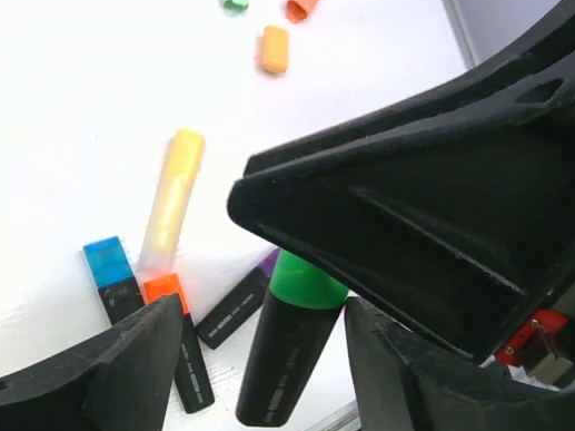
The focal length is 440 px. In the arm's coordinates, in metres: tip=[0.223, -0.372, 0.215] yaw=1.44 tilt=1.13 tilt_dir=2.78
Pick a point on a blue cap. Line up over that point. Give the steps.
Blue cap: at (105, 255)
Going straight down, the gripper lands at: (263, 304)
Error right in the picture ~ -0.040 m
Error up in the picture ~ 0.048 m
Picture right, in the arm's axes = (cos(yaw), sin(yaw)) = (cos(1.44), sin(1.44)) = (0.130, 0.991)
Picture up, in the arm's axes = (-sin(yaw), cos(yaw)) = (-0.991, 0.130)
Move = error right * picture right + error up * picture up = -0.040 * (0.130, 0.991) + 0.048 * (-0.991, 0.130) = (-0.053, -0.033) m
Target = tip + move = (0.223, -0.372) + (-0.053, -0.033) = (0.170, -0.405) m
Distance to move = sqrt((-0.053)**2 + (-0.033)**2) = 0.062 m
Lined up before the move (within 0.02 m)? 0.062 >= 0.02, so no
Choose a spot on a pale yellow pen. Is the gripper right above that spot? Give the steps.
Pale yellow pen: at (181, 166)
Going straight down, the gripper lands at: (263, 304)
Error right in the picture ~ 0.011 m (as if seen from straight overhead; perspective puts the point's pixel left of the landing spot)
Error up in the picture ~ 0.122 m
Picture right, in the arm's axes = (cos(yaw), sin(yaw)) = (cos(1.44), sin(1.44)) = (0.130, 0.991)
Picture up, in the arm's axes = (-sin(yaw), cos(yaw)) = (-0.991, 0.130)
Move = error right * picture right + error up * picture up = 0.011 * (0.130, 0.991) + 0.122 * (-0.991, 0.130) = (-0.119, 0.027) m
Target = tip + move = (0.223, -0.372) + (-0.119, 0.027) = (0.104, -0.345) m
Distance to move = sqrt((-0.119)**2 + 0.027**2) = 0.122 m
Lined up (within 0.02 m)? 0.122 >= 0.02, so no
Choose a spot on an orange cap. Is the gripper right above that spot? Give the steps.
Orange cap: at (300, 6)
Going straight down, the gripper lands at: (263, 304)
Error right in the picture ~ 0.118 m
Error up in the picture ~ 0.302 m
Picture right, in the arm's axes = (cos(yaw), sin(yaw)) = (cos(1.44), sin(1.44)) = (0.130, 0.991)
Picture up, in the arm's axes = (-sin(yaw), cos(yaw)) = (-0.991, 0.130)
Move = error right * picture right + error up * picture up = 0.118 * (0.130, 0.991) + 0.302 * (-0.991, 0.130) = (-0.284, 0.156) m
Target = tip + move = (0.223, -0.372) + (-0.284, 0.156) = (-0.061, -0.216) m
Distance to move = sqrt((-0.284)**2 + 0.156**2) = 0.324 m
Lined up (within 0.02 m)? 0.324 >= 0.02, so no
